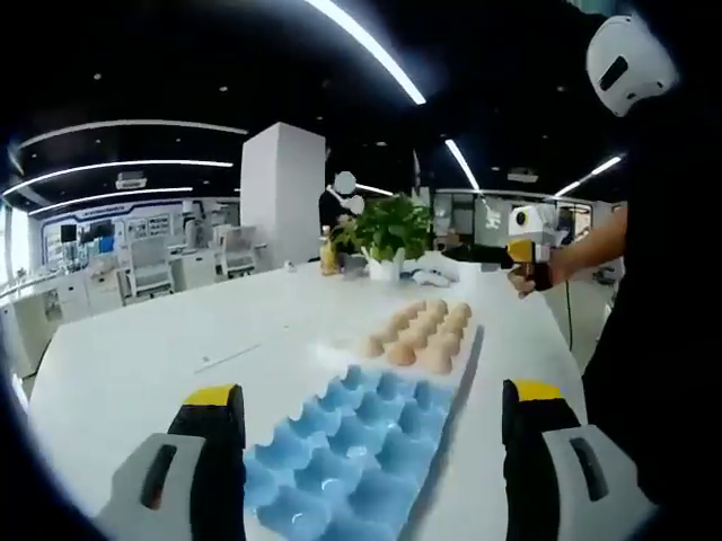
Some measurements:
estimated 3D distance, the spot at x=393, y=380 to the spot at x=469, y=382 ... 12.2 centimeters
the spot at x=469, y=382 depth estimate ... 30.2 centimeters
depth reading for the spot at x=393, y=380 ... 27.9 centimeters
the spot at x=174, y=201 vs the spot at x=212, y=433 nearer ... The spot at x=212, y=433
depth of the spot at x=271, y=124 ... 285.0 centimeters
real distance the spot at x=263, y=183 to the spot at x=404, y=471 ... 356.1 centimeters
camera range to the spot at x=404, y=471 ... 14.5 centimeters
